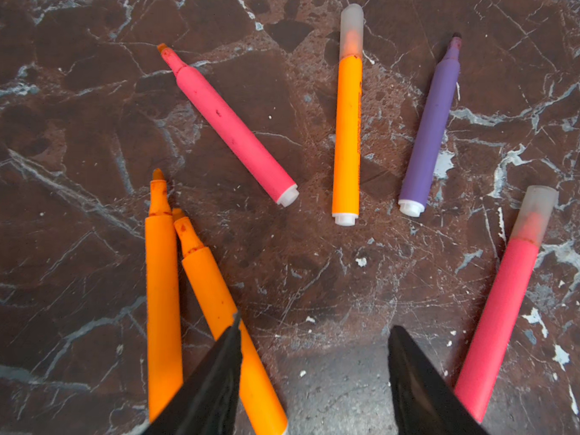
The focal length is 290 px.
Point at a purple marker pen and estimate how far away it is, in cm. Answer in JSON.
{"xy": [417, 182], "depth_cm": 16.8}
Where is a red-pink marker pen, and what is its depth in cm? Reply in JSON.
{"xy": [236, 134], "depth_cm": 16.5}
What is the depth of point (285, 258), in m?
0.17
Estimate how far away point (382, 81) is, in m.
0.19
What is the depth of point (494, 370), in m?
0.15
